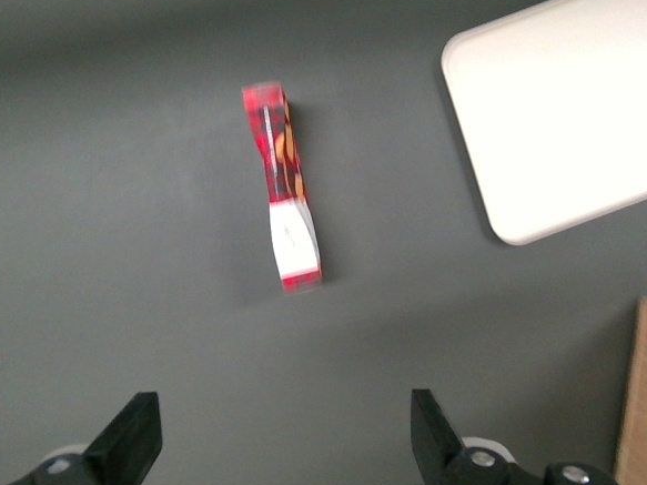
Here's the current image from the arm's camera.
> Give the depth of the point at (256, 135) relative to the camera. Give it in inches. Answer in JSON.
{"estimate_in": 18.0}
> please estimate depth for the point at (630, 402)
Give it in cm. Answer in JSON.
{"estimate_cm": 59.2}
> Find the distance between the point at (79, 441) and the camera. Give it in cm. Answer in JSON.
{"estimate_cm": 55.9}
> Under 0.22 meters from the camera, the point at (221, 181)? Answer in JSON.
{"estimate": false}
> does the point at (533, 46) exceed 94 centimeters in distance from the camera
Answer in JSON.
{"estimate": false}
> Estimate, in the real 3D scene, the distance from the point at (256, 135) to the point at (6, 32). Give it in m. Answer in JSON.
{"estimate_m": 0.333}
